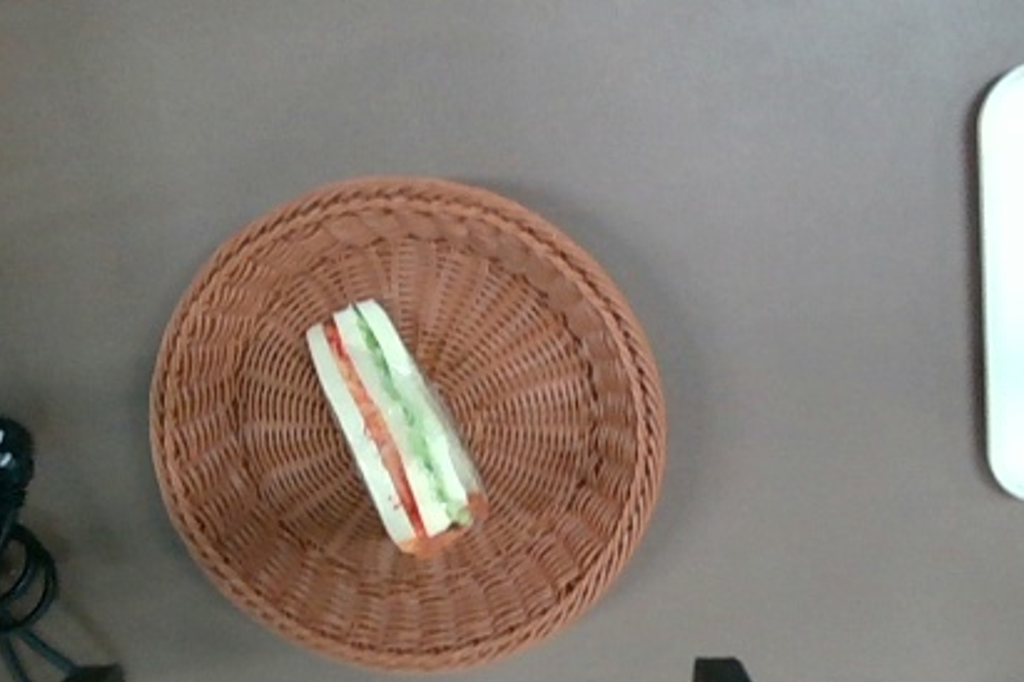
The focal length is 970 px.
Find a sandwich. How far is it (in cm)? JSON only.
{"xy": [394, 421], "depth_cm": 51.2}
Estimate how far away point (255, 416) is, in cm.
59.1
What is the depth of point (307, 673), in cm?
64.5
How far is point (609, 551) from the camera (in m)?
0.57
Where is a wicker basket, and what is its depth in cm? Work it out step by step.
Pixel: (554, 518)
Edges: (150, 425), (666, 425)
Size in the image = 666 - 150 = 516 px
True size ≈ 29.3 cm
Distance = focal length × true size / size in the image = 970 × 29.3 / 516 = 55.1 cm
